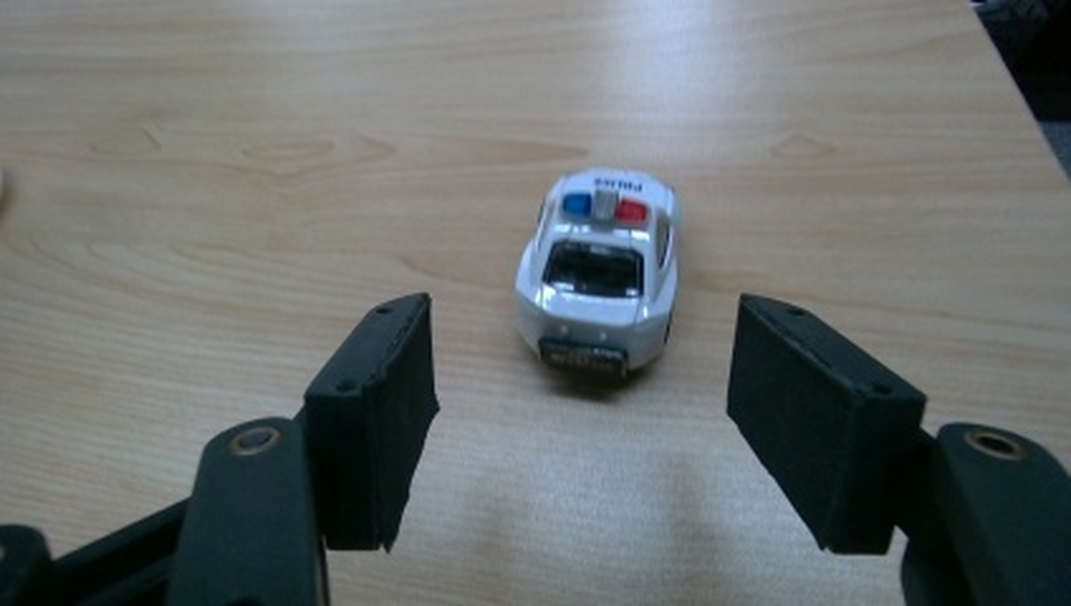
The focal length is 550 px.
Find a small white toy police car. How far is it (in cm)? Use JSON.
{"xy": [597, 271], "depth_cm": 13.4}
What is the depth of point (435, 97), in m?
0.22
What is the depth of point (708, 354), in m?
0.15
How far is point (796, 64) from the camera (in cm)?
21.3
